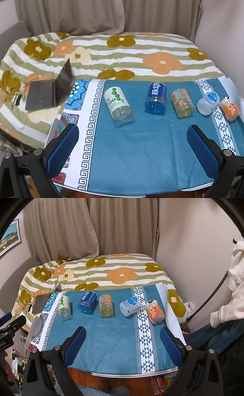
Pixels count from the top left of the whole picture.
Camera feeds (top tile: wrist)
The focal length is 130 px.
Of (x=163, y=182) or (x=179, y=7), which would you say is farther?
(x=179, y=7)

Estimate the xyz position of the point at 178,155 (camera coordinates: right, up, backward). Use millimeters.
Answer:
(152, -158, -304)

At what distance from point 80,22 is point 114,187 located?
151.5 cm

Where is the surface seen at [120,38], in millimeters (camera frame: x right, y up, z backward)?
(-24, 572, -1117)

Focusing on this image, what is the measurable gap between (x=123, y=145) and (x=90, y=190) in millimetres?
158

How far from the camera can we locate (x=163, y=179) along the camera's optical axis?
265mm

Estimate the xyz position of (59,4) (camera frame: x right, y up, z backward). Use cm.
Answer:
(-73.4, 101.3, -100.7)

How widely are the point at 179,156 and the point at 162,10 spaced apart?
4.815ft

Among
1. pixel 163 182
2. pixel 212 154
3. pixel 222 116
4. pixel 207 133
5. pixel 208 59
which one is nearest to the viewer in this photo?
pixel 212 154

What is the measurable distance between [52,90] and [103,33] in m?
0.85

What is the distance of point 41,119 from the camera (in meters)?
0.62

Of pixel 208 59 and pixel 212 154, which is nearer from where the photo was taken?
pixel 212 154

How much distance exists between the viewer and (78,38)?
116.0 centimetres

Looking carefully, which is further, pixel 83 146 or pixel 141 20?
pixel 141 20

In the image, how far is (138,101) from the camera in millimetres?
439

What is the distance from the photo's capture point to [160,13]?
1.18 metres

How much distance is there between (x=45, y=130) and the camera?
60.5cm

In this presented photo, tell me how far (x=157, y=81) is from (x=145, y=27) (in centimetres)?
91.7

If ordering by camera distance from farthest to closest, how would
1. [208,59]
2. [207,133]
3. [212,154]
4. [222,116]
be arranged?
1. [208,59]
2. [222,116]
3. [207,133]
4. [212,154]

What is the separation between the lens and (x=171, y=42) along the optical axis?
1.08 metres

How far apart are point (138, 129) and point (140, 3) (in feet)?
4.39

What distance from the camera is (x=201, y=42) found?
1147 millimetres

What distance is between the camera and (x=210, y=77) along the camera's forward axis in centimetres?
70.2
